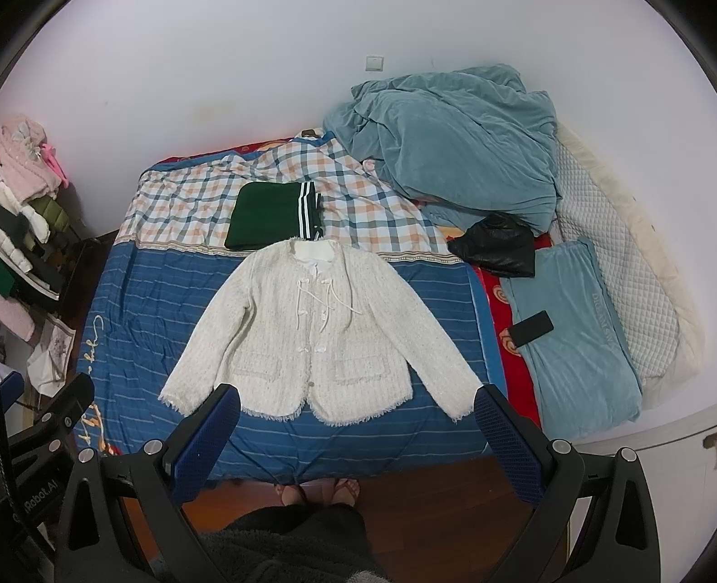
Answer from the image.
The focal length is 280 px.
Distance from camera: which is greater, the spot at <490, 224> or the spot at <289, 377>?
The spot at <490, 224>, it's more distant.
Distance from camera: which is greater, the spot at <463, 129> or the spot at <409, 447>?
The spot at <463, 129>, it's more distant.
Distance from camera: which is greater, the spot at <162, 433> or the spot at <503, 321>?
The spot at <503, 321>, it's more distant.
